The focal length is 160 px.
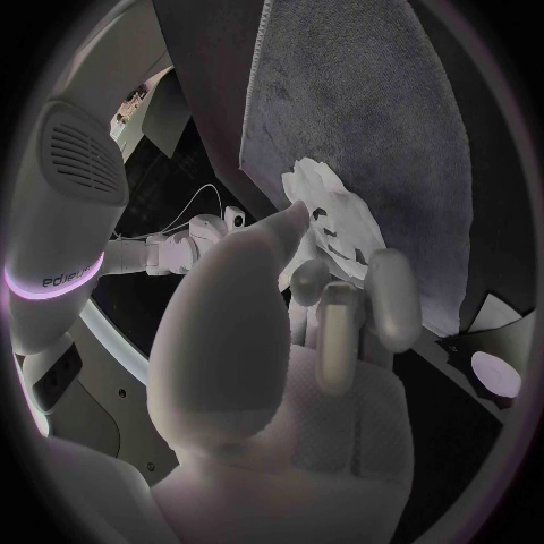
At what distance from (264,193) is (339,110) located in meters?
0.241

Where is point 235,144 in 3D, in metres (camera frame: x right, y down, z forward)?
(-0.065, -0.178, 0.221)

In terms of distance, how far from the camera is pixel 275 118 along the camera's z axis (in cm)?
11.6

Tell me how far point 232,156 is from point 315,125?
0.785 ft

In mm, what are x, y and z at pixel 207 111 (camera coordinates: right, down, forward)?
(-108, -217, 186)

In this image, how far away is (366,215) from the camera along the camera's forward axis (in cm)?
12.2

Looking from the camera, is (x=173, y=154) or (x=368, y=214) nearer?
(x=368, y=214)

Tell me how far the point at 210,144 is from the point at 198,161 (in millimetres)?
968

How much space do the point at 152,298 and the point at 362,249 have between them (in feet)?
4.691

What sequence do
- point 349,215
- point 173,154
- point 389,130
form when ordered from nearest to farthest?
1. point 389,130
2. point 349,215
3. point 173,154

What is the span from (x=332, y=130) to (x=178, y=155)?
140.3 cm

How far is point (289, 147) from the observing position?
138mm

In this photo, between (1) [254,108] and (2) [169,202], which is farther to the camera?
(2) [169,202]

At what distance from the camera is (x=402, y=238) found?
0.342 feet

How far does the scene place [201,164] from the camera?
1036 millimetres

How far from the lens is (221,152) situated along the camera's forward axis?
0.300 meters

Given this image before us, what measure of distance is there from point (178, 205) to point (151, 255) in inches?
33.11

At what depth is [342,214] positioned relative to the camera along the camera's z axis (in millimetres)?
151

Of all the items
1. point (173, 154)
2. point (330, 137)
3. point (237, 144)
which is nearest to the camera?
point (330, 137)

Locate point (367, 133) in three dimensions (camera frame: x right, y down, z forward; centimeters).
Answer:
(5.9, -7.0, 6.8)

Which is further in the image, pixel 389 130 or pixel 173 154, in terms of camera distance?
pixel 173 154

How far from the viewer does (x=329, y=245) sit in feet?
0.738

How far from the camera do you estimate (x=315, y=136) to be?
103 millimetres
